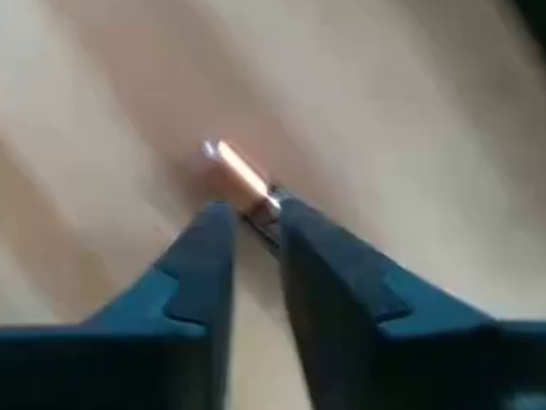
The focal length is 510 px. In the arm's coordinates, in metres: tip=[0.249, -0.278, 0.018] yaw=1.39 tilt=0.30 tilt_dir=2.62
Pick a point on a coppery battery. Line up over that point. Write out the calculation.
Coppery battery: pixel (240, 176)
Where the gripper would land: (246, 198)
Gap right in the image ~ -0.001 m
Gap up in the image ~ 0.006 m
Image right, in the arm's axes = (cos(yaw), sin(yaw)) = (cos(1.39), sin(1.39)) = (0.180, 0.984)
Image up, in the arm's axes = (-sin(yaw), cos(yaw)) = (-0.984, 0.180)
Move = gap right * image right + gap up * image up = -0.001 * (0.180, 0.984) + 0.006 * (-0.984, 0.180) = (-0.006, 0.000) m
Goal = tip + move = (0.249, -0.278) + (-0.006, 0.000) = (0.243, -0.278) m
Length of the move = sqrt((-0.006)**2 + 0.000**2) = 0.006 m
Lined up before the move (within 0.02 m)? 0.006 < 0.02, so yes
